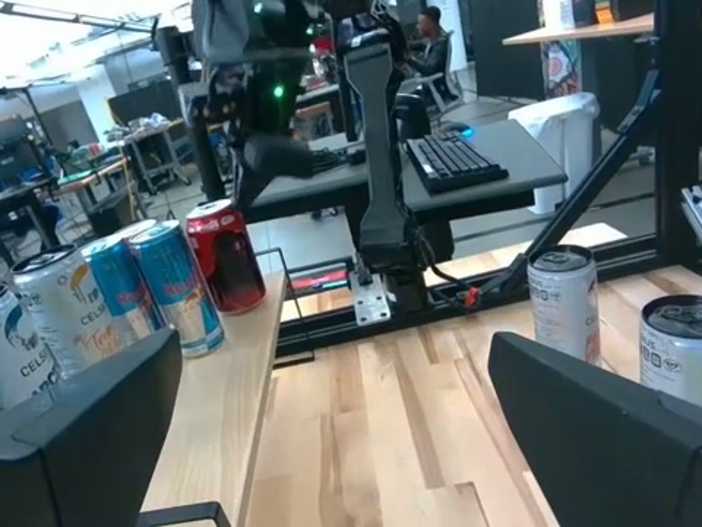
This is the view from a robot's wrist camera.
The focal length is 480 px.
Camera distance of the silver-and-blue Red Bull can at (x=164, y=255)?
That's 45.5 centimeters.
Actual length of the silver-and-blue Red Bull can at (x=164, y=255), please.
I'd say 13.6 centimeters.
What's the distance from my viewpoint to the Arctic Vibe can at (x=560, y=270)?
The depth is 42.4 centimeters.
